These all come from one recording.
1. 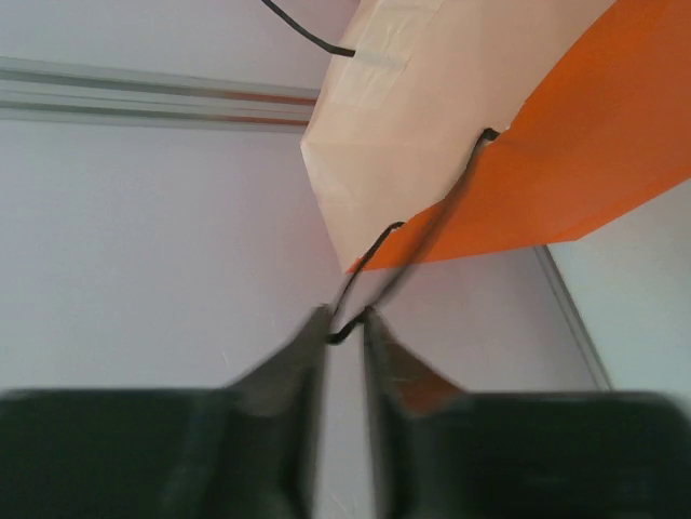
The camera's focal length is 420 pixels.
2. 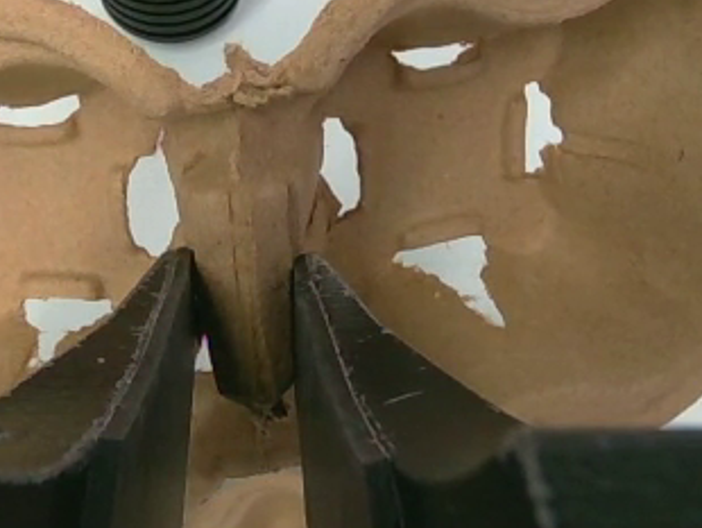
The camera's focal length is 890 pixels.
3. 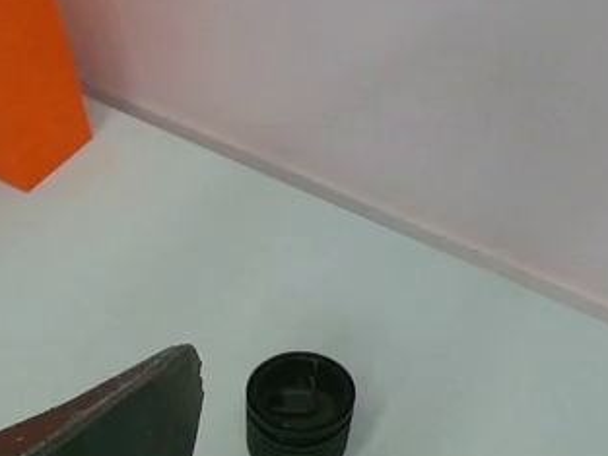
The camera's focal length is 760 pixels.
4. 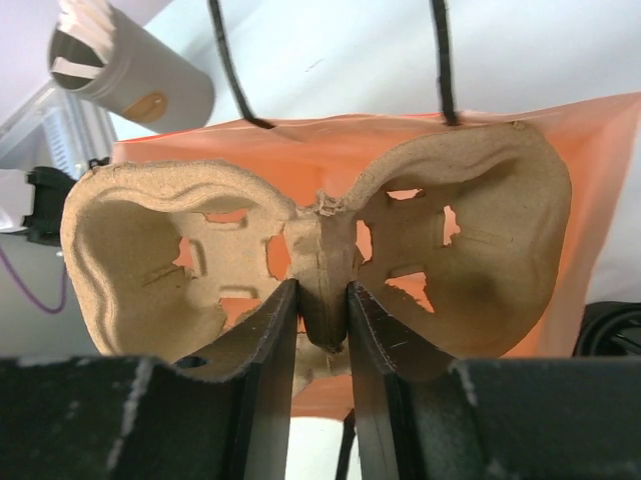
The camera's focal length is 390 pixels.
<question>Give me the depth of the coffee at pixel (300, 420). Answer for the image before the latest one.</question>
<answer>63.4 cm</answer>
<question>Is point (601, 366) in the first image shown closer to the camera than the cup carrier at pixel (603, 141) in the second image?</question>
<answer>No</answer>
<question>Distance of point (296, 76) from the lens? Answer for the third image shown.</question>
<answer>84.3 cm</answer>
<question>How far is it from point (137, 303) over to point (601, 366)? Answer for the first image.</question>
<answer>41.2 cm</answer>
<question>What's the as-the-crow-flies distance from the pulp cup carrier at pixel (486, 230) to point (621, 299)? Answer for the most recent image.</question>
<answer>24.8 cm</answer>
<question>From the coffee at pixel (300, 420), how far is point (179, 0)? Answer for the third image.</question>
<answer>48.5 cm</answer>
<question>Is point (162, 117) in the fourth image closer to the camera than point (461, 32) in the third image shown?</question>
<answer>Yes</answer>
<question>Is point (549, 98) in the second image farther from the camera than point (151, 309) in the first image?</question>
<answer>No</answer>
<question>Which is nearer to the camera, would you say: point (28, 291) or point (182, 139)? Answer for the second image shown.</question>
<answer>Point (182, 139)</answer>
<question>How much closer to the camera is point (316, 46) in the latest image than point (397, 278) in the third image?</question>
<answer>34.1 cm</answer>
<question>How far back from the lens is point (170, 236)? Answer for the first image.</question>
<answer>31.7 cm</answer>
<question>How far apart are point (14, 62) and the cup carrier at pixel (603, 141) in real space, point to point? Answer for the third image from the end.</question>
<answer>11.5 cm</answer>
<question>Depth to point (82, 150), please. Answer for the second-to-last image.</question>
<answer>95.2 cm</answer>
